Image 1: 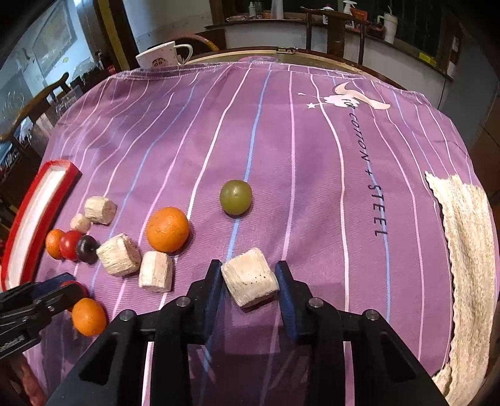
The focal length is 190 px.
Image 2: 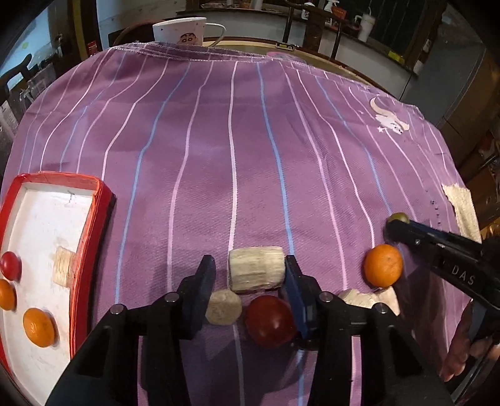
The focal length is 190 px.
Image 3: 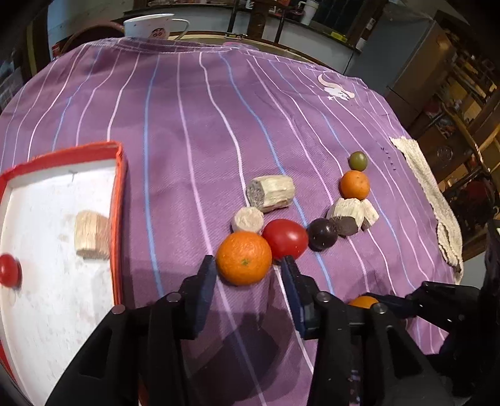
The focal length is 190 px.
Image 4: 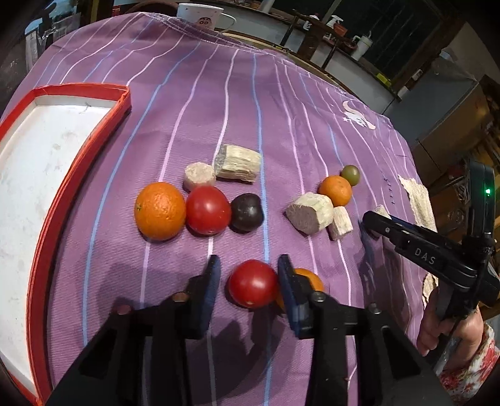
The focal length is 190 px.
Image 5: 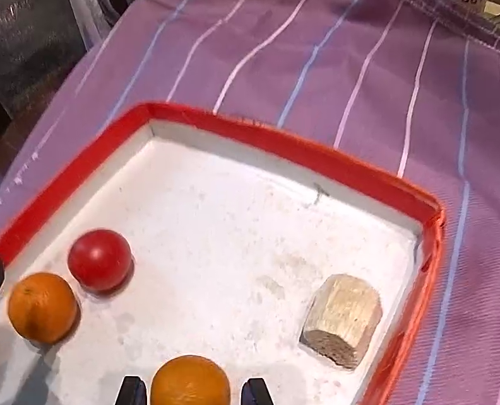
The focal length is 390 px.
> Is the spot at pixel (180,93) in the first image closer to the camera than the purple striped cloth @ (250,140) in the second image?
no
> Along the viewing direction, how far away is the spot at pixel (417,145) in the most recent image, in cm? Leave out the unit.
23.6
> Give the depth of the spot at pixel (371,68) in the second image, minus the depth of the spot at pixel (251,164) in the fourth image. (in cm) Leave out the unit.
80.9
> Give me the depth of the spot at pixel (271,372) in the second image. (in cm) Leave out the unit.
9.5
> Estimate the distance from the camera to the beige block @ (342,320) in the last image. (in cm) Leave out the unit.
14.5
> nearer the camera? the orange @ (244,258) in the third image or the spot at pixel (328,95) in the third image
orange @ (244,258) in the third image
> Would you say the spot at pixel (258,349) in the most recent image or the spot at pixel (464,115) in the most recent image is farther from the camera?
spot at pixel (464,115) in the most recent image
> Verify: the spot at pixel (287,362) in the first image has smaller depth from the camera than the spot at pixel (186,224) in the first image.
yes
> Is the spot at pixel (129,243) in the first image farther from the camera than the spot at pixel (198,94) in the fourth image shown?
no
